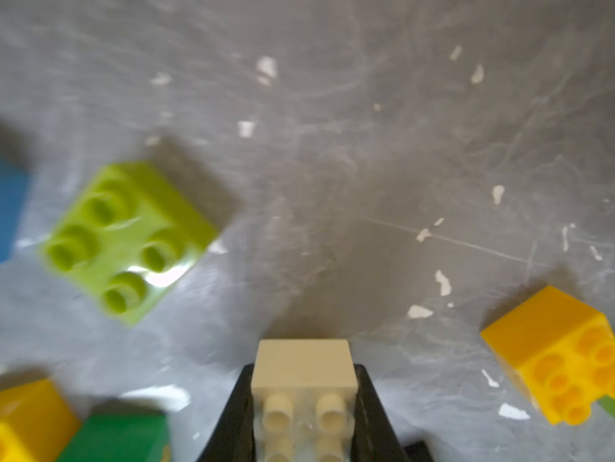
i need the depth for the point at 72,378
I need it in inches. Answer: approx. 4.0 in
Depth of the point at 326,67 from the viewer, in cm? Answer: approx. 8.1 cm
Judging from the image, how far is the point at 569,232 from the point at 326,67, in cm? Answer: approx. 10.8 cm
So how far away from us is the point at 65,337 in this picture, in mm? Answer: approx. 96 mm
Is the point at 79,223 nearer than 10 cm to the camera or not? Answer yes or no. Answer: yes
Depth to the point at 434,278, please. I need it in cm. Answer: approx. 10.2 cm
